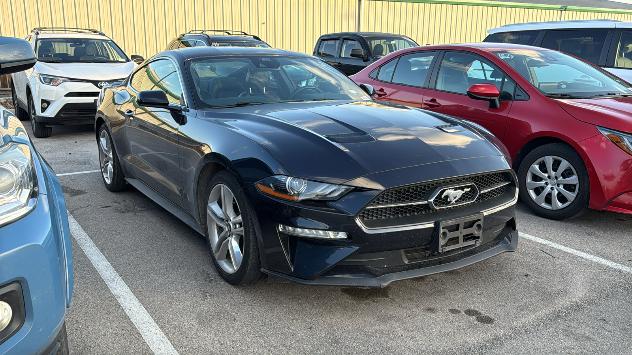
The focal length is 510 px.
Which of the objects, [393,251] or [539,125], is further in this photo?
[539,125]

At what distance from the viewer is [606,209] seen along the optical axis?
13.6ft

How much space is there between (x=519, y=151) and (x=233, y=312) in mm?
3205

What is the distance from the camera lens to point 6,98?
1262 cm

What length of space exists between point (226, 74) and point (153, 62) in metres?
1.07

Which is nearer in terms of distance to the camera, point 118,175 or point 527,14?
point 118,175

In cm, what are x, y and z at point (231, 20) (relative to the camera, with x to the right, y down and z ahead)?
(-283, -525, 1703)

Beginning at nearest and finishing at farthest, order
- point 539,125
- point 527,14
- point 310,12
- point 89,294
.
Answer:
1. point 89,294
2. point 539,125
3. point 310,12
4. point 527,14

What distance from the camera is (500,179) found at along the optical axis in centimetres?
321

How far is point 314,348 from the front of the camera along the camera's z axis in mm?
2572

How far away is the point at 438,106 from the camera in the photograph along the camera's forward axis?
5.53 metres

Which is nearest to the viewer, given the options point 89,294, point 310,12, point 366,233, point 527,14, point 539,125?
point 366,233

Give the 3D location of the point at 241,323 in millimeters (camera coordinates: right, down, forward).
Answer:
(-409, 804, 2807)

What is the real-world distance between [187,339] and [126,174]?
280cm

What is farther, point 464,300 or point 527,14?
point 527,14

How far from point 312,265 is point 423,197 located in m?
0.72

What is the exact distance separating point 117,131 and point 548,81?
4.25 meters

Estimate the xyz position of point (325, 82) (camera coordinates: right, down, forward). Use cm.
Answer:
(8, -82, 439)

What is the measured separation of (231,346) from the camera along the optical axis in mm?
2582

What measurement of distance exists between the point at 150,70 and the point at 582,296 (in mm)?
3973

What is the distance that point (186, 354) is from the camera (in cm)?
252

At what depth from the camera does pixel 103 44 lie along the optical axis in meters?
9.91

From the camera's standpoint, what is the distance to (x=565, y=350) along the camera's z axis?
255 cm
